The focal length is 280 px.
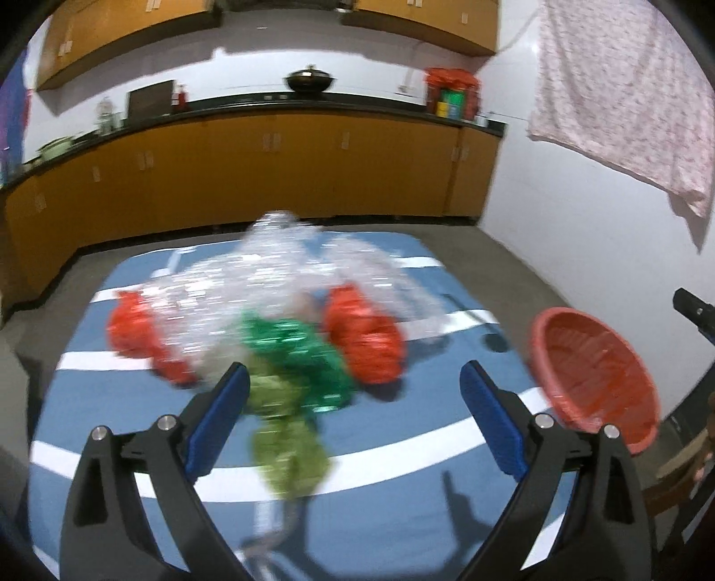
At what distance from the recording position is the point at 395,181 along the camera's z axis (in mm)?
1592

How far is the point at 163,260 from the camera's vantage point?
0.359 m

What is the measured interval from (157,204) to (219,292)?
5.232ft

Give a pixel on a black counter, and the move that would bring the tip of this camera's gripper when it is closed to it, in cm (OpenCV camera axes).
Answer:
(267, 107), offset (-46.0, -99.0, 100.5)

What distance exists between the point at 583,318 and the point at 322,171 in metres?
1.437

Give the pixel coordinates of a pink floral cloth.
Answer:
(626, 98)

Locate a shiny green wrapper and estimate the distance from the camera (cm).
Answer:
(294, 349), 18.2 cm

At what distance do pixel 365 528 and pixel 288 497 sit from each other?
5.6 cm

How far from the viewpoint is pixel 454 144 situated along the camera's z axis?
4.925ft

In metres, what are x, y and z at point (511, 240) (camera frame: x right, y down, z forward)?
(1.071, -0.357, 1.658)

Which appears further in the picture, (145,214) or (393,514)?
(145,214)

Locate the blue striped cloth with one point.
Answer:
(111, 402)

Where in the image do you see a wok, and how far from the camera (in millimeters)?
[310,81], 1217 millimeters

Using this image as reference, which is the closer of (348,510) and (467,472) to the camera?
(348,510)

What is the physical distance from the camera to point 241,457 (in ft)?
0.534

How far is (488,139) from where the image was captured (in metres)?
1.516

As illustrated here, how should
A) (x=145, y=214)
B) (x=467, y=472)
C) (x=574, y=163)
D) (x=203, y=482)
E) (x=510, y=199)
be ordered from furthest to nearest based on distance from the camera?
1. (x=510, y=199)
2. (x=145, y=214)
3. (x=574, y=163)
4. (x=467, y=472)
5. (x=203, y=482)

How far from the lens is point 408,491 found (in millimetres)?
155

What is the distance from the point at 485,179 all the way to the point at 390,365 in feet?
6.416

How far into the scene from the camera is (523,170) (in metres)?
1.419

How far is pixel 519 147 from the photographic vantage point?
1.399 meters

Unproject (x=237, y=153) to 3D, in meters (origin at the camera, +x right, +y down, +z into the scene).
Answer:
(-0.642, -0.743, 1.241)
